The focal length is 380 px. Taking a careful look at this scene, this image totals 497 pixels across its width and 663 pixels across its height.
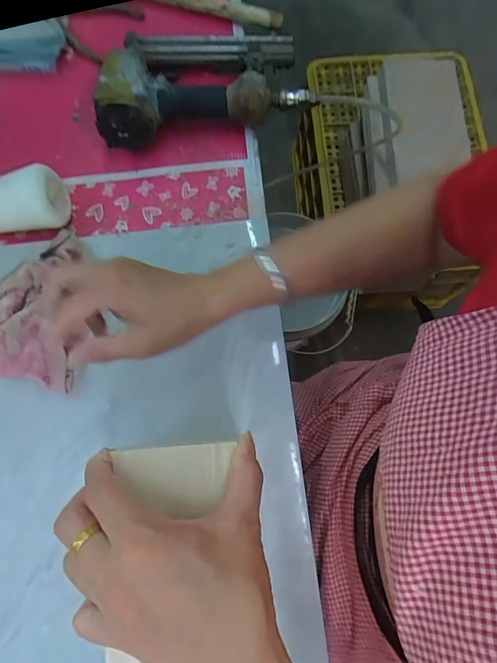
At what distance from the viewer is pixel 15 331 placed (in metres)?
0.387

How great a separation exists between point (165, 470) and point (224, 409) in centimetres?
12.9

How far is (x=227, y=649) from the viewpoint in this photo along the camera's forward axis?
17.9 centimetres

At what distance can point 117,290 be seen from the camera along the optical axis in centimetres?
27.8

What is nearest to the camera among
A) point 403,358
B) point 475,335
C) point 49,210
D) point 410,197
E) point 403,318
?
point 475,335

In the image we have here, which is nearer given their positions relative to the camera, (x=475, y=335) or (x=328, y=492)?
(x=475, y=335)

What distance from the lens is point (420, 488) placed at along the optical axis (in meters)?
0.196

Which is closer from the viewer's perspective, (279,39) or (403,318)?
(279,39)

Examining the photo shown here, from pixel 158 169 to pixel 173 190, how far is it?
1.26 inches

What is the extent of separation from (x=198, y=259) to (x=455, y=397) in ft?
1.015

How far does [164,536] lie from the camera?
0.657 ft

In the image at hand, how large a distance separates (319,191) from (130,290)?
29.94 inches

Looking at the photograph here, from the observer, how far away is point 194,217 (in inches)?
17.43

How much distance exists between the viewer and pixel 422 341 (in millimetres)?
241

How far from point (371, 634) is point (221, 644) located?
224 millimetres

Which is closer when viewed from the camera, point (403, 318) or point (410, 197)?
point (410, 197)

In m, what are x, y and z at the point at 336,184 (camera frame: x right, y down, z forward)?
(0.204, -0.342, 0.882)

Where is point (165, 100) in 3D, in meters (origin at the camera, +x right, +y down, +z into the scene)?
(-0.095, -0.265, 0.434)

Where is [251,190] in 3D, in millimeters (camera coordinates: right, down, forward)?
(3, -167, 448)

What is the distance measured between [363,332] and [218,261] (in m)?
0.682

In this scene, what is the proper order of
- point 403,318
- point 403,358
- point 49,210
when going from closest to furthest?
point 49,210
point 403,358
point 403,318

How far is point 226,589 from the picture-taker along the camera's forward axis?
190 mm

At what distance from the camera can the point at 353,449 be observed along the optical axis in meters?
0.372
